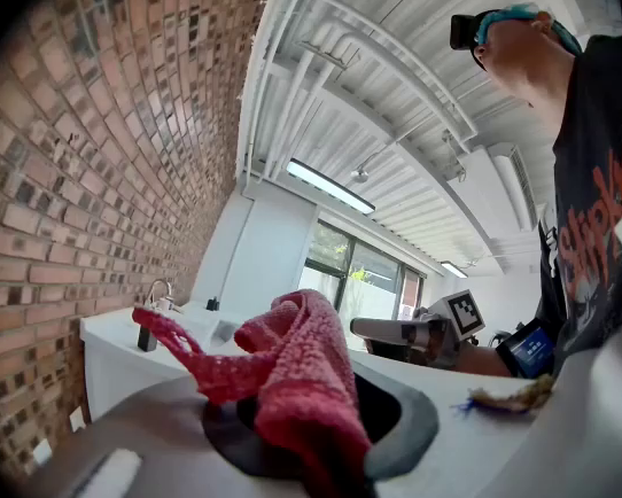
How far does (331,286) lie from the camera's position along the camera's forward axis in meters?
3.153

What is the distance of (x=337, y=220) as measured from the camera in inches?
122.74

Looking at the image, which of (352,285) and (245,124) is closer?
(245,124)

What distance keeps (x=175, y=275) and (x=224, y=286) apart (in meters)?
0.888

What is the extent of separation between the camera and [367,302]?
11.186 feet

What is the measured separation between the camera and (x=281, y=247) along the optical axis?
8.549ft

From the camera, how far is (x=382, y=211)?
9.352 ft

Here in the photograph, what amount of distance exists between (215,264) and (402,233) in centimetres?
338.6

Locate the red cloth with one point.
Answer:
[304,366]

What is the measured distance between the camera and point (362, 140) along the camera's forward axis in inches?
67.79

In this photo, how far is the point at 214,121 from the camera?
100.2 centimetres

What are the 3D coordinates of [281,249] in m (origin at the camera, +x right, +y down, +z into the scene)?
(-0.439, 0.006, 2.601)

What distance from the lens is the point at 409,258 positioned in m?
3.768

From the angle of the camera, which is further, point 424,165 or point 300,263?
point 300,263

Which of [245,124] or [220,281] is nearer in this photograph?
[245,124]

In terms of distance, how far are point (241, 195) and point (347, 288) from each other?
2.459 m

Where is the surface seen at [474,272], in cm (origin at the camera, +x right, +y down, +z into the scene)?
(387.1, 50.5, 308.6)

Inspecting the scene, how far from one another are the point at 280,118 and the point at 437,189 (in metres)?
1.881
